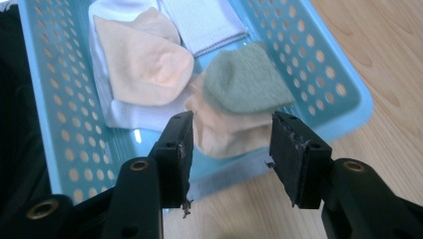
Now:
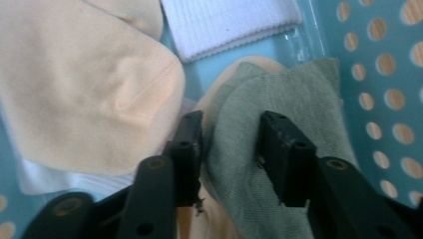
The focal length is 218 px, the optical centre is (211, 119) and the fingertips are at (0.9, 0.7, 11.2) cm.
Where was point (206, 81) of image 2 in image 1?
[204, 65]
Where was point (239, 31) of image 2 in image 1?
[218, 39]
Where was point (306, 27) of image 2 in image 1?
[251, 35]
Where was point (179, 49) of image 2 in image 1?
[189, 50]
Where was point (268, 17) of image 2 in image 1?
[231, 32]
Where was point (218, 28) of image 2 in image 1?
[208, 39]
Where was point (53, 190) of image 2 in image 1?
[124, 126]
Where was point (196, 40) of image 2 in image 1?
[197, 45]
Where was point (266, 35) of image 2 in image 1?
[231, 40]
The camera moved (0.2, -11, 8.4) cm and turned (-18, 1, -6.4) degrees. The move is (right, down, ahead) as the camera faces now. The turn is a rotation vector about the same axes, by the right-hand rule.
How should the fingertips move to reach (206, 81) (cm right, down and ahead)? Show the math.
In image 1: (204, 65)
Lens distortion: small
Corrected for the turn = (204, 65) rotated by (18, -1, 6.4) degrees = (210, -17)
Shift in y = -17 − 81 = -98 px
Pixels from centre = -17 − 119 = -136 px
Depth = (focal length × move down − pixels from centre × move ahead) / shift = (218 × (-11) − (-136) × 8.4) / (-98) = (-2398 − (-1142.4)) / (-98) = -1255.6 / (-98) = 12.8 cm
Right of the camera = (x − centre x) × depth / focal length = (206 − 211) × 12.8 / 218 = -0.3 cm
Down from the camera = (y − centre y) × depth / focal length = (81 − 119) × 12.8 / 218 = -2.2 cm
Offset = (right, down, depth) − fingertips = (-0.3, -2.2, 12.8) − (0.9, 0.7, 11.2) = (-1.2, -2.9, 1.6) cm
Is that point where the fingertips would close? no
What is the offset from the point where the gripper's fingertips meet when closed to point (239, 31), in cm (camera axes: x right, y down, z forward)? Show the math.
In image 1: (218, 39)
Lens distortion: small
Corrected for the turn = (218, 39) rotated by (18, -1, 6.4) degrees = (230, -51)
Shift in y = -51 − 31 = -82 px
Pixels from centre = -51 − 119 = -170 px
Depth = (focal length × move down − pixels from centre × move ahead) / shift = (218 × (-11) − (-170) × 8.4) / (-82) = (-2398 − (-1428)) / (-82) = -970 / (-82) = 11.8 cm
Right of the camera = (x − centre x) × depth / focal length = (239 − 211) × 11.8 / 218 = 1.5 cm
Down from the camera = (y − centre y) × depth / focal length = (31 − 119) × 11.8 / 218 = -4.8 cm
Offset = (right, down, depth) − fingertips = (1.5, -4.8, 11.8) − (0.9, 0.7, 11.2) = (0.6, -5.5, 0.6) cm
Is that point where the fingertips would close? no
